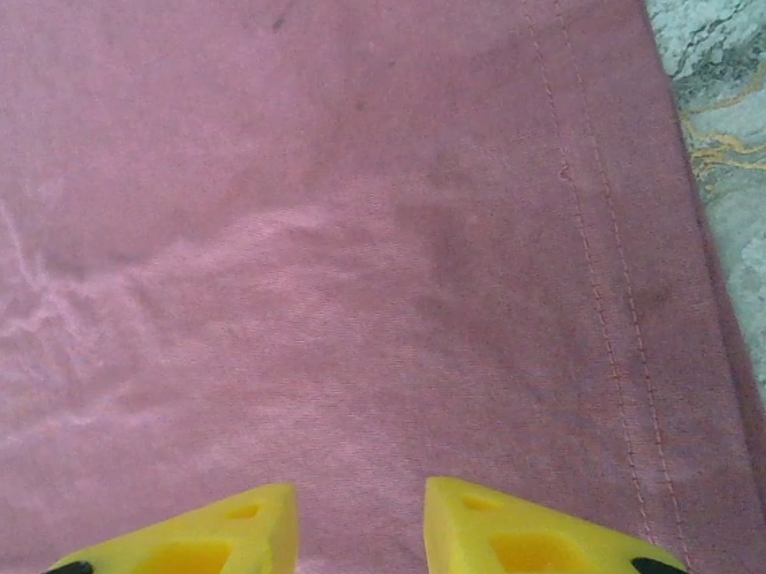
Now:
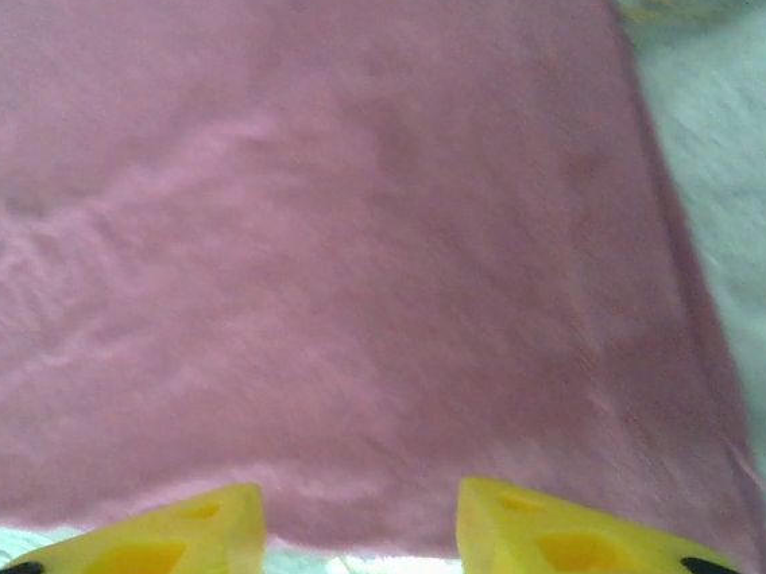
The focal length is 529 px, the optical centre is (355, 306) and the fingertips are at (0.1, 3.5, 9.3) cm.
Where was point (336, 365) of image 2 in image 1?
[373, 465]
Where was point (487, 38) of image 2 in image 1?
[554, 164]
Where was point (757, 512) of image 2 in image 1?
out of view
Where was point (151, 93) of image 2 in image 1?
[204, 171]
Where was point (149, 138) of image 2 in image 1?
[197, 213]
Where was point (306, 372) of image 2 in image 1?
[340, 468]
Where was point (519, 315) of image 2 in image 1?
[568, 440]
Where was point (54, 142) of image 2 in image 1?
[100, 204]
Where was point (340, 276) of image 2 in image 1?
[382, 377]
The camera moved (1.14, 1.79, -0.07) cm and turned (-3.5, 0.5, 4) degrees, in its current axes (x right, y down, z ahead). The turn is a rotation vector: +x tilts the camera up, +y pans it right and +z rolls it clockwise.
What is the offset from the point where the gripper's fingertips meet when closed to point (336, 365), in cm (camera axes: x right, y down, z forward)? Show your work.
Same point in image 1: (373, 465)
Lens distortion: small
Without the rotation = (373, 465) rotated by (3.5, -0.5, -4) degrees = (378, 429)
Disparity in y = 429 − 365 = 64 px
Pixels from centre = 429 − 306 = 123 px
Depth = (focal length × move down − pixels from centre × move ahead) ÷ disparity = (529 × 1.79 − 123 × (-0.07)) ÷ 64 = (946.91 − (-8.61)) ÷ 64 = 955.52 ÷ 64 = 14.9 cm
Right of the camera = (x − centre x) × depth ÷ focal length = (336 − 355) × 14.9 ÷ 529 = -0.5 cm
Down from the camera = (y − centre y) × depth ÷ focal length = (365 − 306) × 14.9 ÷ 529 = 1.7 cm
Offset = (right, down, depth) − fingertips = (-0.5, 1.7, 14.9) − (0.1, 3.5, 9.3) = (-0.6, -1.8, 5.6) cm
Would the fingertips close on that exact spot? no
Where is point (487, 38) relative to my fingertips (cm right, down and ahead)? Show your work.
Same point in image 1: (554, 164)
Lens distortion: small
Without the rotation = (554, 164) rotated by (3.5, -0.5, -4) degrees = (541, 116)
Disparity in y = 116 − 38 = 78 px
Pixels from centre = 116 − 306 = -190 px
Depth = (focal length × move down − pixels from centre × move ahead) ÷ disparity = (529 × 1.79 − (-190) × (-0.07)) ÷ 78 = (946.91 − 13.3) ÷ 78 = 933.61 ÷ 78 = 12.0 cm
Right of the camera = (x − centre x) × depth ÷ focal length = (487 − 355) × 12.0 ÷ 529 = 3.0 cm
Down from the camera = (y − centre y) × depth ÷ focal length = (38 − 306) × 12.0 ÷ 529 = -6.1 cm
Offset = (right, down, depth) − fingertips = (3.0, -6.1, 12.0) − (0.1, 3.5, 9.3) = (2.9, -9.6, 2.7) cm
Would the fingertips close on that exact spot? no
